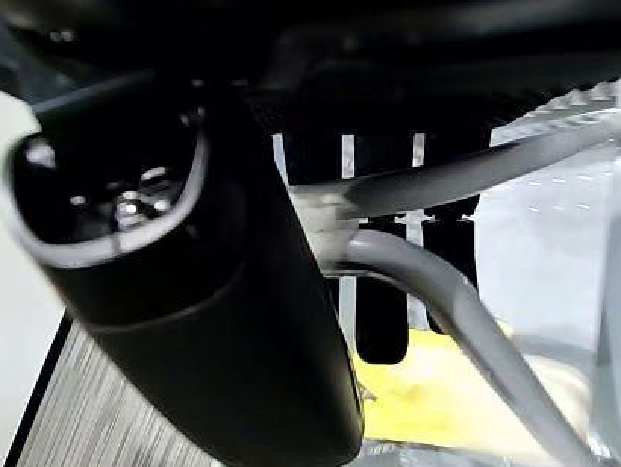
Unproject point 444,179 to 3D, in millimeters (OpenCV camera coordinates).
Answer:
(31, -12, 105)

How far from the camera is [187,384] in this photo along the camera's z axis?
62 millimetres

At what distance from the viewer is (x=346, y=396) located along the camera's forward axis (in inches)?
2.83

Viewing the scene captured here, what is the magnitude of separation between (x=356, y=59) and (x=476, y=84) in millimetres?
18

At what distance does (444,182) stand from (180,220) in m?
0.071

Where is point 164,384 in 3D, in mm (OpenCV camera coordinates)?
(-20, 20, 62)

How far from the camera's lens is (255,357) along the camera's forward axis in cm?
6.0

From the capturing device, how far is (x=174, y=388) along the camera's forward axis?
0.205ft

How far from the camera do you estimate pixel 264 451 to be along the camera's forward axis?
0.073 meters

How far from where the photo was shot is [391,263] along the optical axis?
0.099m

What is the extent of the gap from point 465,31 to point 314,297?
0.124ft

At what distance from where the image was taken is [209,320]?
0.056 meters

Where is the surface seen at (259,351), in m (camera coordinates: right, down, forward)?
(-0.007, 0.016, 0.060)

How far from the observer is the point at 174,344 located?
0.188 ft

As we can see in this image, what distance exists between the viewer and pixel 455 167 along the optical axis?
0.343ft

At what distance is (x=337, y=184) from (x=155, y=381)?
0.059m

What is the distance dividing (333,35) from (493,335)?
0.103 metres

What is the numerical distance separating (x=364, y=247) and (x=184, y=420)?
51mm
